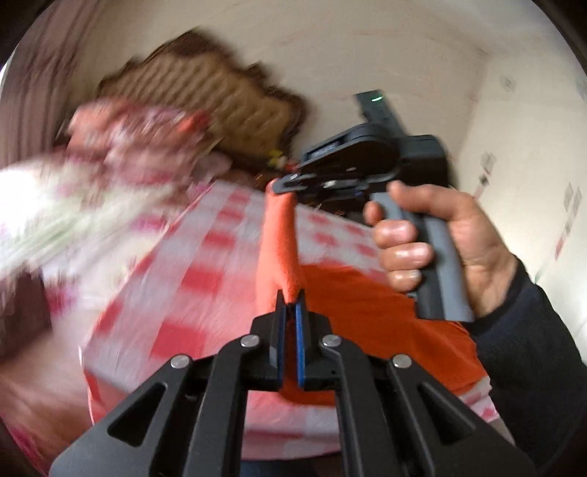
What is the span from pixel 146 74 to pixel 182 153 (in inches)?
42.66

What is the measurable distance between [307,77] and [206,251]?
4.936 ft

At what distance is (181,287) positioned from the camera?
27.0 cm

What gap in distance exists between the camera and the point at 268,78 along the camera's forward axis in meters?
1.299

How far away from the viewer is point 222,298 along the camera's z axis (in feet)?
0.919

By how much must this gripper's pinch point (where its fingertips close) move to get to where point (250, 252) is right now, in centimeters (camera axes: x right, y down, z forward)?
(-7.3, -1.3, 26.1)

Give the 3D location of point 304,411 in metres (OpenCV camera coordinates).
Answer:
(0.012, 0.171, 0.178)

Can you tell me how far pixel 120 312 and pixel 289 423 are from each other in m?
0.221

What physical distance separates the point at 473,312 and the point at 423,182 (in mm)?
104

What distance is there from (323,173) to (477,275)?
144mm

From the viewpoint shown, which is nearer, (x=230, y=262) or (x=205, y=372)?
(x=205, y=372)

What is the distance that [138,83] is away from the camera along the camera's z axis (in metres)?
1.199

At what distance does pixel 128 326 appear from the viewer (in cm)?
19.0

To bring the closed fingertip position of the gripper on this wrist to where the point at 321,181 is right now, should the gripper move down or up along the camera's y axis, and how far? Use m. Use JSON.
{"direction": "up", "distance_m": 0.084}

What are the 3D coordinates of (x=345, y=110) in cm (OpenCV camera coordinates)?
(37.6, -92.0, 138.2)

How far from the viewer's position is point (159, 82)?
1.224 metres

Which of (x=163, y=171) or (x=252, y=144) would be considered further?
(x=252, y=144)

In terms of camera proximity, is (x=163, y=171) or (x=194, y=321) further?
(x=163, y=171)

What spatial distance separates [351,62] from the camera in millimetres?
1195

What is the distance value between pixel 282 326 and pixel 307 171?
0.124 meters

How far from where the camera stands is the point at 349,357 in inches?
2.74

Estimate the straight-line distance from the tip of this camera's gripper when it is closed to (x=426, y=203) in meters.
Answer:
0.111

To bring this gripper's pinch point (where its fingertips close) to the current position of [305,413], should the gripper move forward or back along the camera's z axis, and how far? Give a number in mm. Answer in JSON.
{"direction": "forward", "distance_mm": 46}

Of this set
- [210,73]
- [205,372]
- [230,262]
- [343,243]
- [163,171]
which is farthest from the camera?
[210,73]

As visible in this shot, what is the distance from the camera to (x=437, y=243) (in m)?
0.140

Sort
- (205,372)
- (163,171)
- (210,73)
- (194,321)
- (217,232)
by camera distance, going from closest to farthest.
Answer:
1. (205,372)
2. (194,321)
3. (217,232)
4. (163,171)
5. (210,73)

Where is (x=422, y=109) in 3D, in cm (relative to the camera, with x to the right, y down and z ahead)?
(98.7, -99.8, 129.7)
